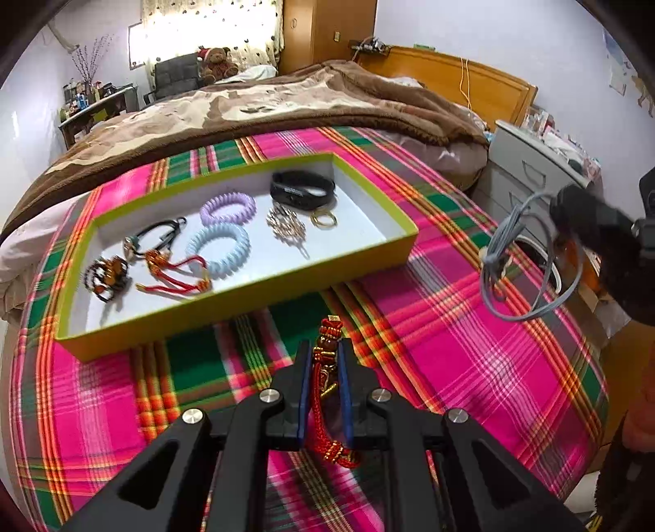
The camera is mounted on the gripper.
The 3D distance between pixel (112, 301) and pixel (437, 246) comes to eleven inches.
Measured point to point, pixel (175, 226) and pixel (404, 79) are sixty-four inches apart.
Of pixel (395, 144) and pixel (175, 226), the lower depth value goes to pixel (175, 226).
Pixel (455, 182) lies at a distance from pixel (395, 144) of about twenty-one inches.
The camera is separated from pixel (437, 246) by nine inches.
